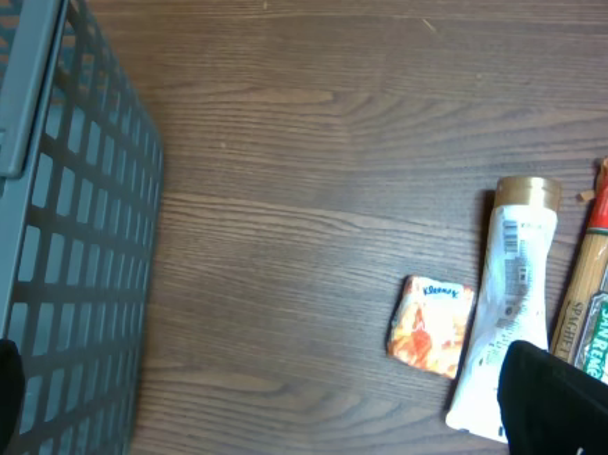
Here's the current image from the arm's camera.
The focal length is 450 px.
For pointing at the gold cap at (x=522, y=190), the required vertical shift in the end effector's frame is down.
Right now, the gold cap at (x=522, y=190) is 0.349 metres from the gripper tips.
